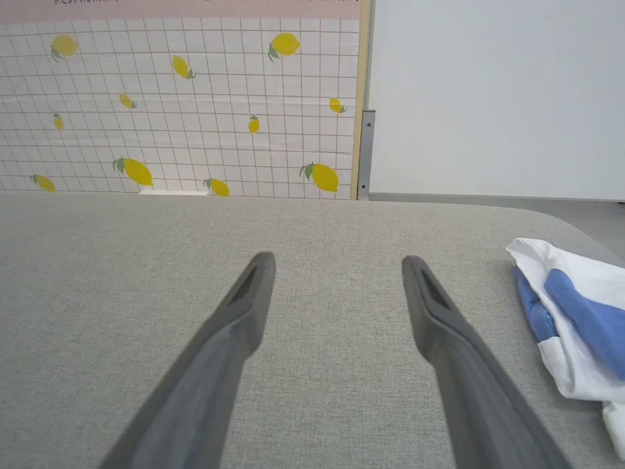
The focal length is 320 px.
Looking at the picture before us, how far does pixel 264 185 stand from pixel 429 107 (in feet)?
1.903

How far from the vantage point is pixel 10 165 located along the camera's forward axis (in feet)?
3.453

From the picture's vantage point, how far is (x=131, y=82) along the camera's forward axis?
88.5 cm

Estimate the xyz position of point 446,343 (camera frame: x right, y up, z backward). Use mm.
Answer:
(31, -25, -73)

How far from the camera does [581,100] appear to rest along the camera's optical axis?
956mm

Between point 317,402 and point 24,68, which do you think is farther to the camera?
point 24,68

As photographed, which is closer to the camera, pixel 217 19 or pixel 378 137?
pixel 217 19

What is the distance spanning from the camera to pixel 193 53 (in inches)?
32.88

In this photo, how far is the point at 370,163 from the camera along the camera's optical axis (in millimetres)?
1086

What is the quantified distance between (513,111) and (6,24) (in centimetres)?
147.7

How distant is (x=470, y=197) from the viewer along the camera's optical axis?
3.791ft

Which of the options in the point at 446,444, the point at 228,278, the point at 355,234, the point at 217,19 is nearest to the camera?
the point at 446,444

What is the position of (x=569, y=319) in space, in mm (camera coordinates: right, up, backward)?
(205, -68, -243)

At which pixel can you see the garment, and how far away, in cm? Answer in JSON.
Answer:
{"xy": [612, 332], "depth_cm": 20.9}

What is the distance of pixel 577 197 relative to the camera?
112.6cm

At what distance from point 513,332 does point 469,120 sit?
94.4 centimetres

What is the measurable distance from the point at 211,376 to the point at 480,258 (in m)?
0.351

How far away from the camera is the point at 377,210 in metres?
0.446
